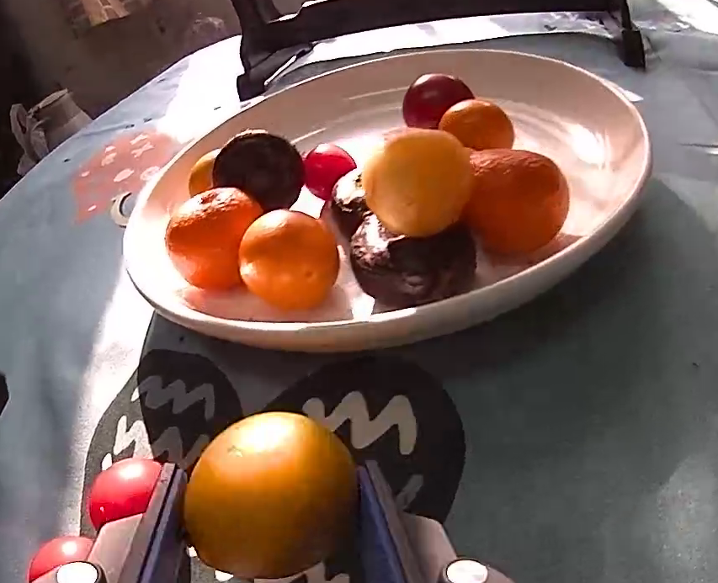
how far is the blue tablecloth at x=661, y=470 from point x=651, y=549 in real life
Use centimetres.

~2.4 centimetres

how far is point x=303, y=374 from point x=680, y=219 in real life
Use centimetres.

~17.4 centimetres

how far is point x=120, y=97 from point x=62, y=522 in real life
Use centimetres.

~144.3 centimetres

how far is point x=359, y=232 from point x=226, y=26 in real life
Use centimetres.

~112.4 centimetres

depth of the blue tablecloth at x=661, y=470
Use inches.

~4.8 inches

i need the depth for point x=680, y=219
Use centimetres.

~19.4 centimetres

